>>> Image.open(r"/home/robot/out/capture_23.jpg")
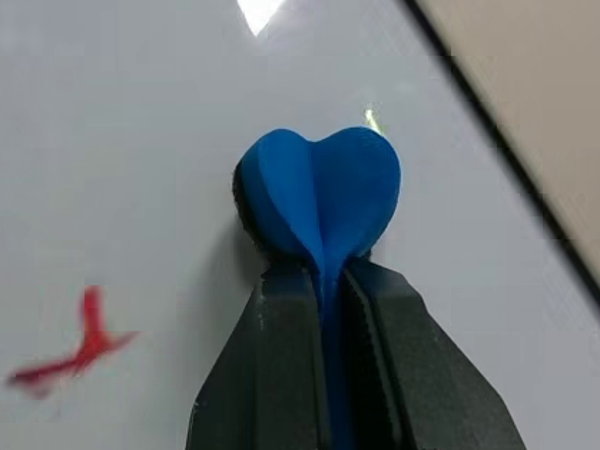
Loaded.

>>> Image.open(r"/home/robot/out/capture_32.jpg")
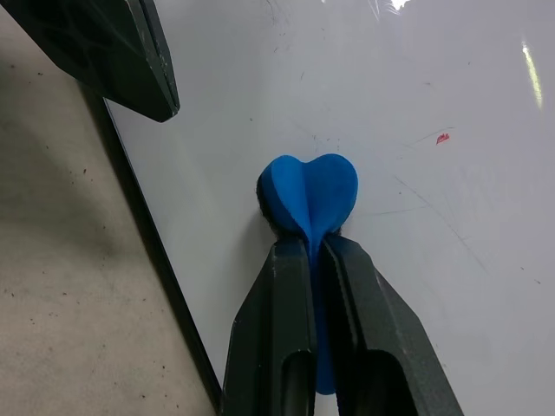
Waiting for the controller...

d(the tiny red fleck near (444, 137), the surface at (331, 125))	4 cm
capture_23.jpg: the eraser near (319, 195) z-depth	11 cm
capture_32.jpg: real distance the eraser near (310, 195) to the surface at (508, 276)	6 cm
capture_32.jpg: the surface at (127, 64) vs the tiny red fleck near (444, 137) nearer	the surface at (127, 64)
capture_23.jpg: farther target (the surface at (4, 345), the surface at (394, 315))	the surface at (4, 345)
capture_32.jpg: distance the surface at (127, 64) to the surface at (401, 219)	9 cm
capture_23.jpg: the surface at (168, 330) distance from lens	11 cm
